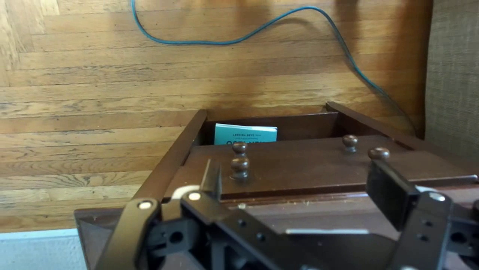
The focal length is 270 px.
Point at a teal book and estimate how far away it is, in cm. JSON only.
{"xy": [230, 133], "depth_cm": 72.1}
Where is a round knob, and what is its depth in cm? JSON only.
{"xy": [378, 153], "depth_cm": 36.3}
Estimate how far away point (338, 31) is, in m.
0.880
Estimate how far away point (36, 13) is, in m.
0.860
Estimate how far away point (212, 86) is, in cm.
92.2
